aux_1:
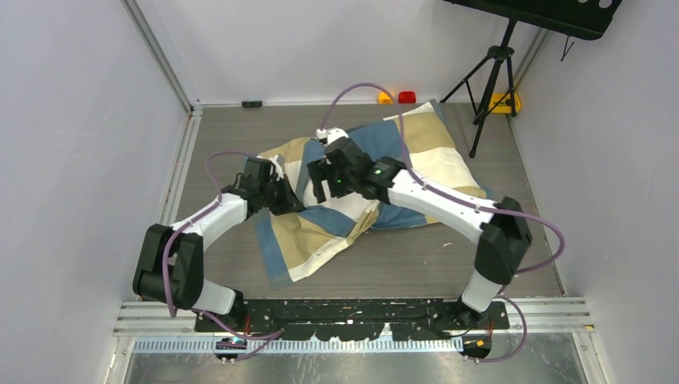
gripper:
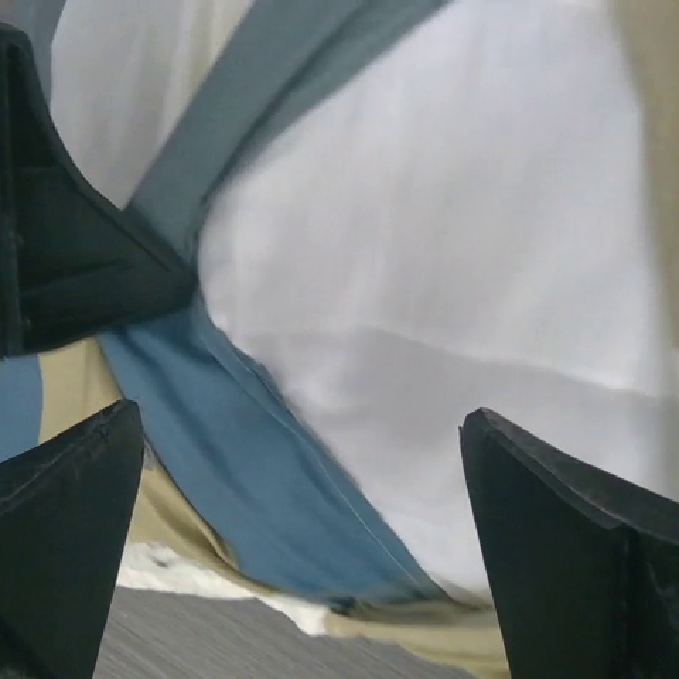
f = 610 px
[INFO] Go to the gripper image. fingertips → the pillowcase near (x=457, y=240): 10cm
